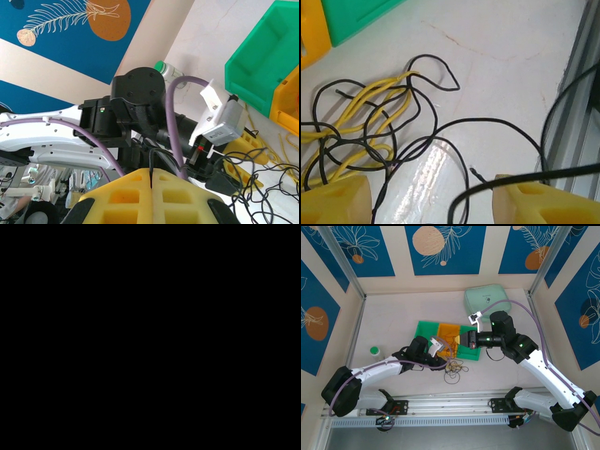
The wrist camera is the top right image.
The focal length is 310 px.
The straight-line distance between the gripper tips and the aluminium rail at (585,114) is 272 mm.
